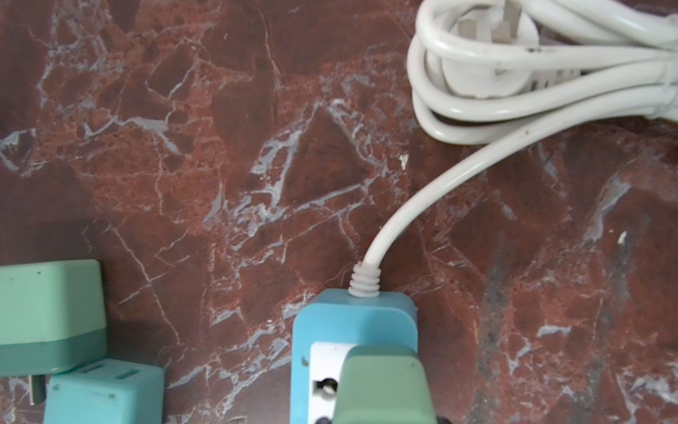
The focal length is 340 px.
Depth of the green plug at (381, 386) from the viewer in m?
0.090 m
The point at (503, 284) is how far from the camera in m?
0.146 m
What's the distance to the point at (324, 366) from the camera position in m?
0.129 m
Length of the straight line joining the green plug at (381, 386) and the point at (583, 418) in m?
0.117 m
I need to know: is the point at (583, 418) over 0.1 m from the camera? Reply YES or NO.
YES
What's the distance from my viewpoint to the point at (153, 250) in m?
0.181 m
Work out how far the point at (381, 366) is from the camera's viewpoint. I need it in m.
0.100 m
